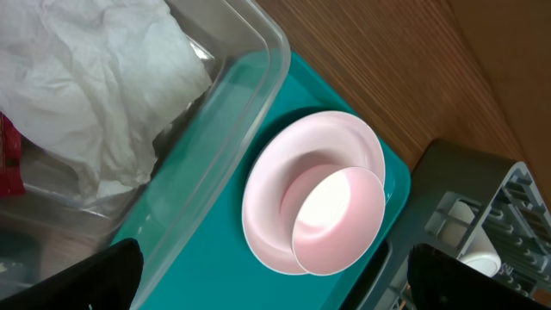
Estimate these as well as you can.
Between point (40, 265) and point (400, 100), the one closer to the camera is point (40, 265).
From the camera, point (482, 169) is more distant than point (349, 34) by 0.048 m.
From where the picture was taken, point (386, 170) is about 0.373 m away.
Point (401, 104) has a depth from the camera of 0.362 m.
